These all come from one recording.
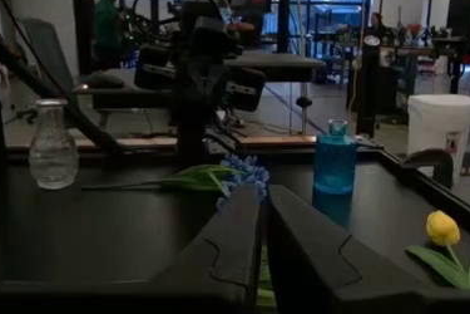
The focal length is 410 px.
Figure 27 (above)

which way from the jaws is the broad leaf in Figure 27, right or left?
right
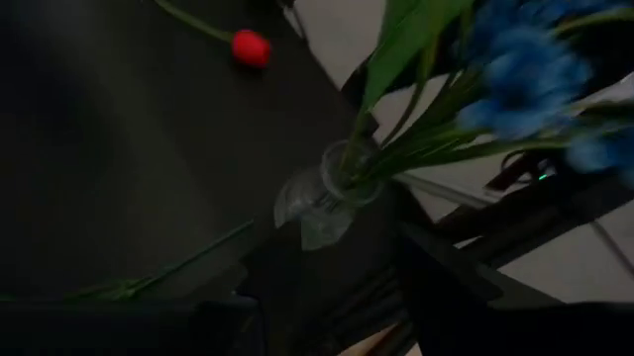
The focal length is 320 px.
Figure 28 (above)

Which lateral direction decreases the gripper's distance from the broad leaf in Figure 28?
right
